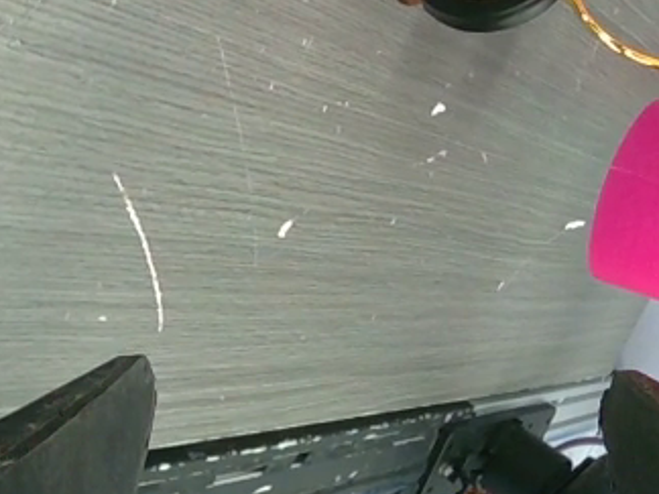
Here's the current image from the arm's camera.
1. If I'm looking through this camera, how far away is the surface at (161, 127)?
11.7 inches
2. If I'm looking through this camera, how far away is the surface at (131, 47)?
10.7 inches
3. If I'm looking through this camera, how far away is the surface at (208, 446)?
15.8 inches
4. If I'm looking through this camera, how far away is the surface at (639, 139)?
11.9 inches
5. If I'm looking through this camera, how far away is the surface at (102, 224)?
11.7 inches
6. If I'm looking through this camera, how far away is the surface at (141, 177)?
11.8 inches
